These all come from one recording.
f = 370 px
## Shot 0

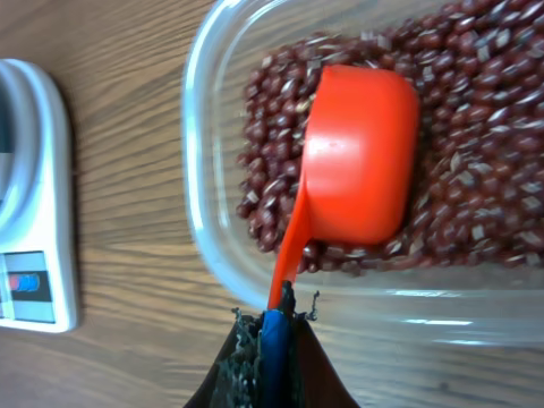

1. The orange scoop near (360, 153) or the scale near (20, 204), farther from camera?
scale
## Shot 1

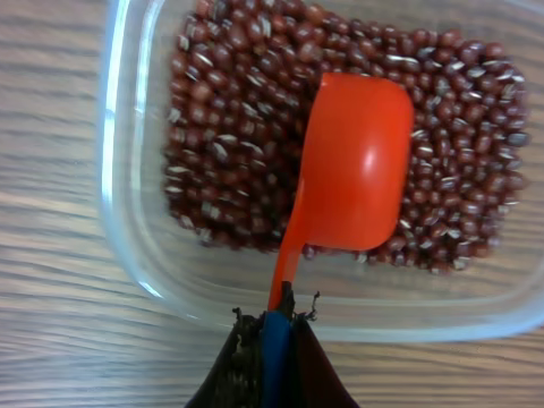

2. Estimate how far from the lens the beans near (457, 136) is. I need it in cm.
17.2
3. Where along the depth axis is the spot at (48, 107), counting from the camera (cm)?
15.4
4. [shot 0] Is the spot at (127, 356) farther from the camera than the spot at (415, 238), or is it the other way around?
spot at (127, 356)
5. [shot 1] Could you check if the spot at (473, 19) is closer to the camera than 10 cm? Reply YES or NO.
NO
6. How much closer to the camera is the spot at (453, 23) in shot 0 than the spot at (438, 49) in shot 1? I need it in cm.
4.5
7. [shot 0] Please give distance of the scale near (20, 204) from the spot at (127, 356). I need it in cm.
13.6
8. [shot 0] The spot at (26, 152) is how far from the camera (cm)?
26.5
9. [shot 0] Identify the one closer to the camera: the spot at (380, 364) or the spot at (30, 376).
spot at (380, 364)
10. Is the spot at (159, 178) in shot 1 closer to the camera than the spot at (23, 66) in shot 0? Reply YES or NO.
YES
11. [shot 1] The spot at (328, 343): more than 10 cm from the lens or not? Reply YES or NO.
YES
